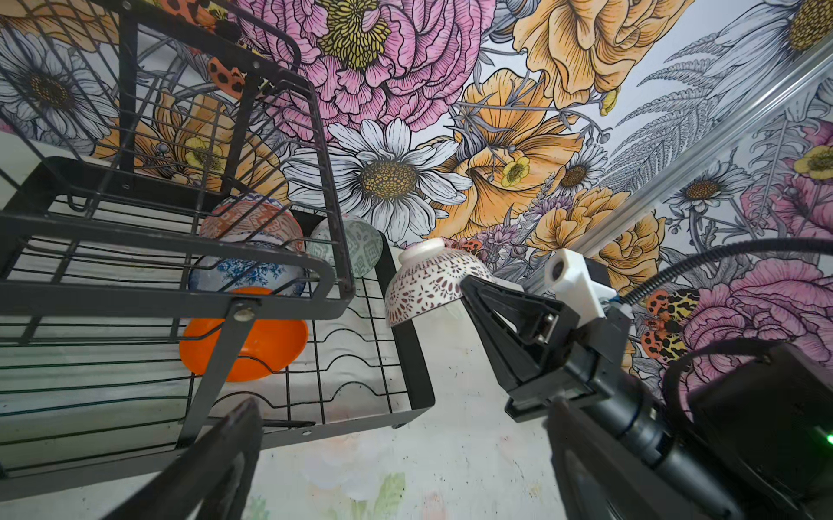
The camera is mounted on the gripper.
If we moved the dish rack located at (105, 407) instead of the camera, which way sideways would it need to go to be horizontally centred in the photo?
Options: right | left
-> right
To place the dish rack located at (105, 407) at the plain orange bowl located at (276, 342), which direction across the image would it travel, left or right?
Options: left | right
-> right
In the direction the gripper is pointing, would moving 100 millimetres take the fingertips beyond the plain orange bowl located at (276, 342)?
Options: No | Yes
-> No
